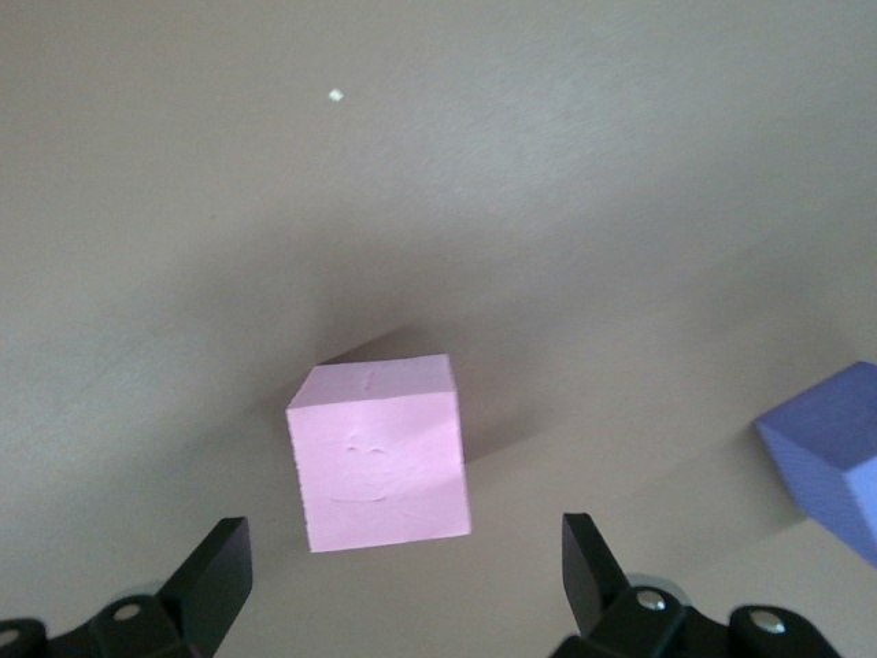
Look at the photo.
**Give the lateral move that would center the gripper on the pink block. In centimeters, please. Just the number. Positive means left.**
1.5

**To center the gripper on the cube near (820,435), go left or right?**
right

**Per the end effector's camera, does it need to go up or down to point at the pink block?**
up

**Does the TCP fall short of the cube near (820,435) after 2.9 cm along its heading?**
yes

